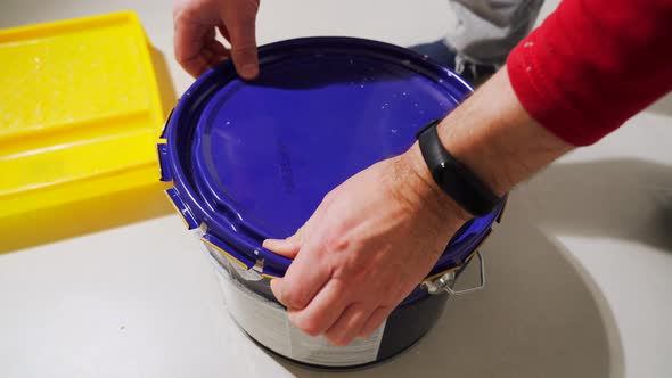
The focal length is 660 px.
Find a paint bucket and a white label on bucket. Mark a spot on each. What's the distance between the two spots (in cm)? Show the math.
Paint bucket: pixel (292, 171), depth ≈ 56.4 cm
White label on bucket: pixel (289, 335), depth ≈ 60.5 cm
Offset across the image ≈ 14.8 cm
Depth offset = 60.5 − 56.4 = 4.1 cm
Total distance = √(offset across the image² + depth offset²) = √(14.8² + 4.1²) = 15.4 cm
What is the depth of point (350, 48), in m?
0.686
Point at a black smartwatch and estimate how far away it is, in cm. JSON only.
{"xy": [455, 174], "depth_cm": 45.3}
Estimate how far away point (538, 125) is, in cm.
42.7
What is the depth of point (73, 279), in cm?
73.7
